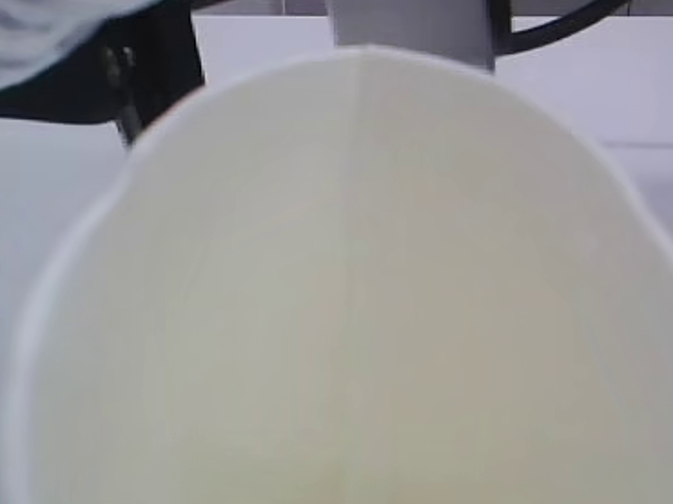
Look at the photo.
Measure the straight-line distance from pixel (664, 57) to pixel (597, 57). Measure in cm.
About 3.4 centimetres.
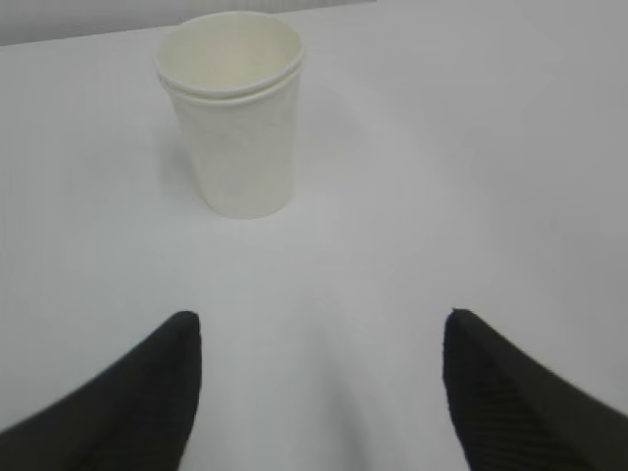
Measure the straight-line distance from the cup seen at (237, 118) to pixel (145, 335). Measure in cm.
About 10.3 centimetres.
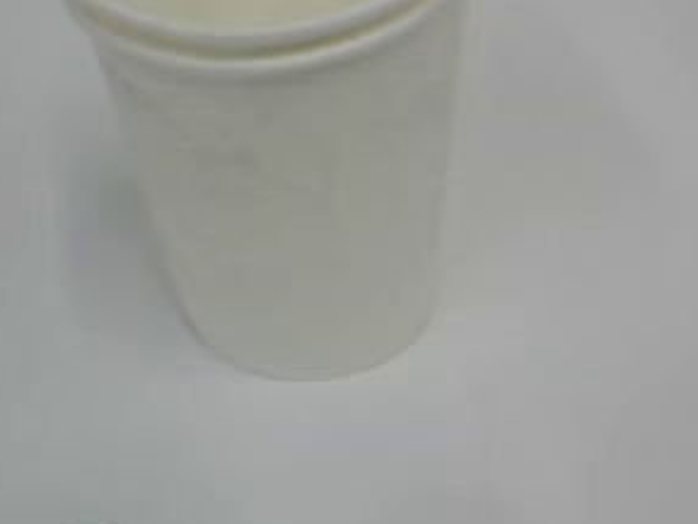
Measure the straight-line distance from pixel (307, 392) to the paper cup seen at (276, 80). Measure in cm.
About 7.7 centimetres.
